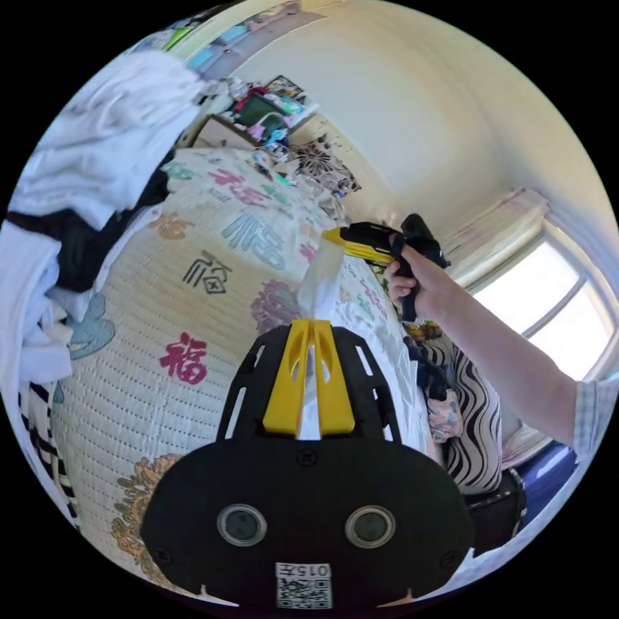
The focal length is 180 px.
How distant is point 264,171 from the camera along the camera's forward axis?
30.61 inches

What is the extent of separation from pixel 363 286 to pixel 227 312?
29.50 inches

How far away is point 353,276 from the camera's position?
81.6 centimetres

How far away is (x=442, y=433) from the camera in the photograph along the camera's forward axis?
2.083ft

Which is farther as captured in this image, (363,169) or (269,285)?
(363,169)

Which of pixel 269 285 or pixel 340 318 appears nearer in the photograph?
pixel 269 285

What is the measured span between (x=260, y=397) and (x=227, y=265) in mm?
272

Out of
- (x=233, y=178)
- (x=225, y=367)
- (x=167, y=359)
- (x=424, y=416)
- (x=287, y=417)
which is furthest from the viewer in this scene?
(x=424, y=416)

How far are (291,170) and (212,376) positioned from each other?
1.399 metres

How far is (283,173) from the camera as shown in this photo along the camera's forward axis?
99.7 cm

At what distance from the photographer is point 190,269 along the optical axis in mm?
222

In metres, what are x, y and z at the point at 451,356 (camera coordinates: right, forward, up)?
(1.068, 1.149, -0.316)

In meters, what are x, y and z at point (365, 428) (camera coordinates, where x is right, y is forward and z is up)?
(0.019, 0.059, -0.042)

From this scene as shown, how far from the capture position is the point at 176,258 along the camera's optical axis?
8.26 inches

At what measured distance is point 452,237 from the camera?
1.793m

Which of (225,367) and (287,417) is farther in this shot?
(225,367)

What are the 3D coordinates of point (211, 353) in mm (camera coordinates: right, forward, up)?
(-125, 198, -45)

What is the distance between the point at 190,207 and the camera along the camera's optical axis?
27.1 centimetres

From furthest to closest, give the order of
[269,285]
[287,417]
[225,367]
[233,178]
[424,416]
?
[424,416], [233,178], [269,285], [225,367], [287,417]

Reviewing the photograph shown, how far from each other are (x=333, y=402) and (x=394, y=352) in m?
0.626

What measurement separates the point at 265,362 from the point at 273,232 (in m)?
0.467

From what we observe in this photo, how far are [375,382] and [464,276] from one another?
7.857ft

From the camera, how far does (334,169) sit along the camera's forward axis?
1.379 metres
